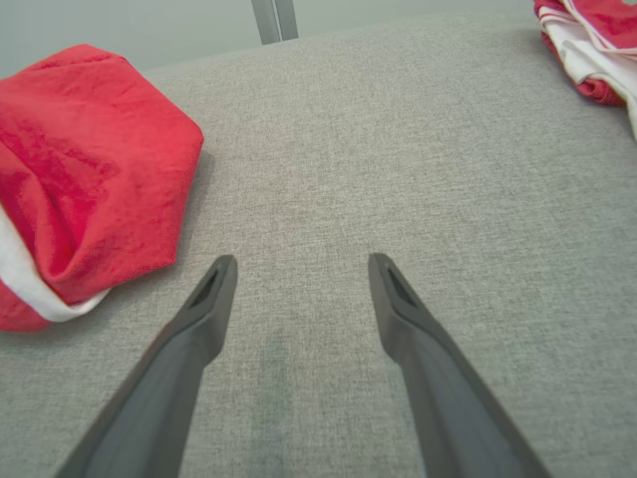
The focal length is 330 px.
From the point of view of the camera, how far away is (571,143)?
0.181 m

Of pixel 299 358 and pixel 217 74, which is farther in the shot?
pixel 217 74

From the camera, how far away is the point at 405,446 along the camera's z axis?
0.110 meters

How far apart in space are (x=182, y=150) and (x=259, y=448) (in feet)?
0.486

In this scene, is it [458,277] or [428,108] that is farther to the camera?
[428,108]

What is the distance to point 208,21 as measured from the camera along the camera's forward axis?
0.606 m

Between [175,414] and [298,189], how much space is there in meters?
0.135

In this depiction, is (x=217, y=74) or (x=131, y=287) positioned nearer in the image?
(x=131, y=287)

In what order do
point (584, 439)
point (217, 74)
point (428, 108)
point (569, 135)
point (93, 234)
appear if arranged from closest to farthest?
1. point (584, 439)
2. point (93, 234)
3. point (569, 135)
4. point (428, 108)
5. point (217, 74)

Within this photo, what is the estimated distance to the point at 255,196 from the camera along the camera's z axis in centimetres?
18.1

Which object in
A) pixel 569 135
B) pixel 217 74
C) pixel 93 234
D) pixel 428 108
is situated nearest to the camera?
pixel 93 234

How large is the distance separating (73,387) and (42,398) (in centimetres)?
1.6

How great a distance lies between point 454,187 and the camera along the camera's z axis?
17.0 cm

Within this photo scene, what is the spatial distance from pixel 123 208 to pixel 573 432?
0.191m

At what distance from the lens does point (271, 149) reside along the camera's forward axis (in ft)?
0.675

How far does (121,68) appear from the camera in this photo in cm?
18.4

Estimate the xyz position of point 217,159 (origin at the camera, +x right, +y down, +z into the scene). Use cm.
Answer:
(-6.5, -5.1, 20.6)

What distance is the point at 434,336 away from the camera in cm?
8.0

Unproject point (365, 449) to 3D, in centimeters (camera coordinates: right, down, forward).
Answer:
(1.6, 7.1, 11.1)

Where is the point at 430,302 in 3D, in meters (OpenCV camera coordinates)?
(0.045, 0.025, 0.136)

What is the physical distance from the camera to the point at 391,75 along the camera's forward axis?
25.1 cm

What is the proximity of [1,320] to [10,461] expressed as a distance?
0.191 feet

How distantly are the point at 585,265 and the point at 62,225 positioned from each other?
0.750ft
